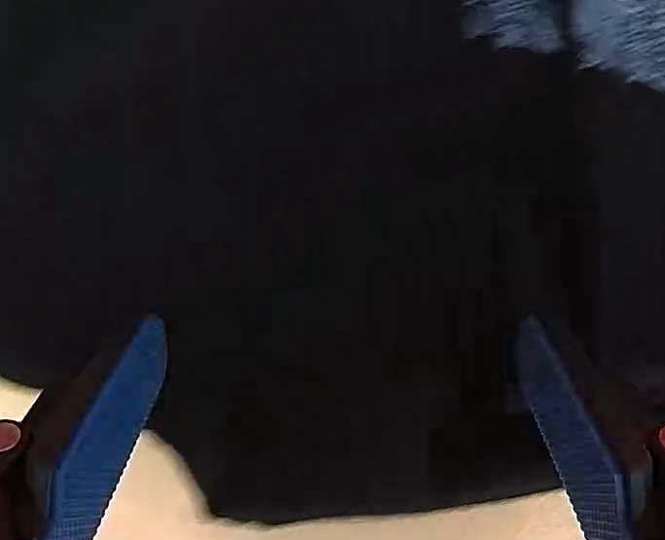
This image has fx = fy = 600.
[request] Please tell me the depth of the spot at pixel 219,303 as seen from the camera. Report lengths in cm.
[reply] 17.4 cm
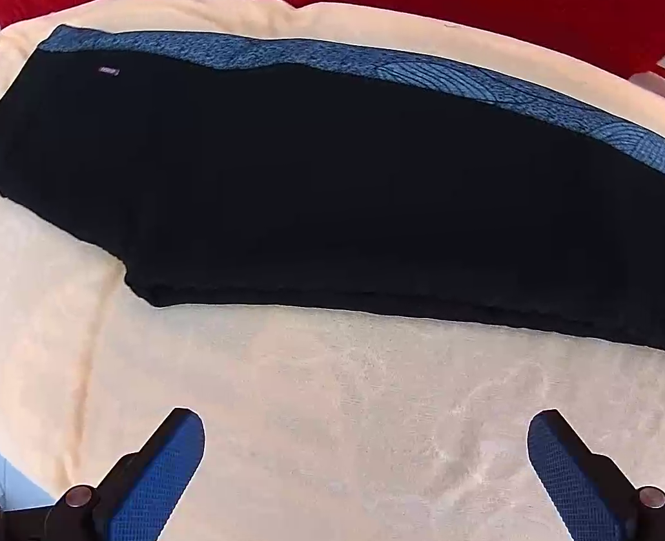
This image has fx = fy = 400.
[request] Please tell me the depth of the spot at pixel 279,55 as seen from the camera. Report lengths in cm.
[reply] 26.6 cm
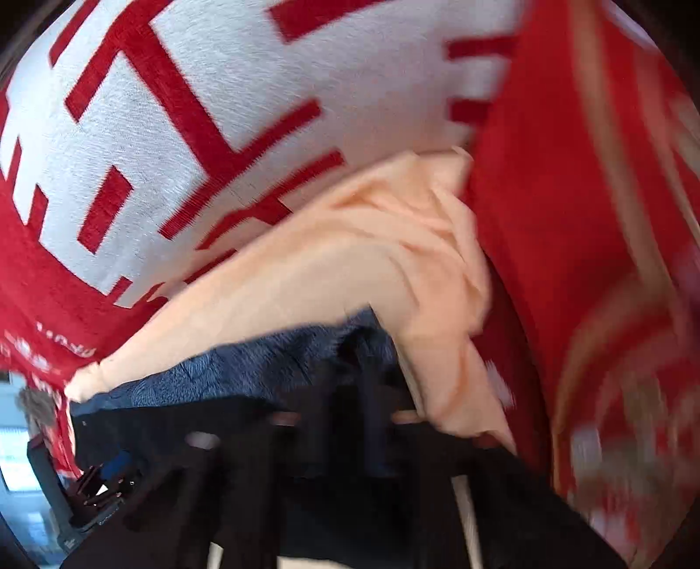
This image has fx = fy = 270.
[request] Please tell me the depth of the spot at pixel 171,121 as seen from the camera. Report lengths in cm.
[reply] 6.7 cm
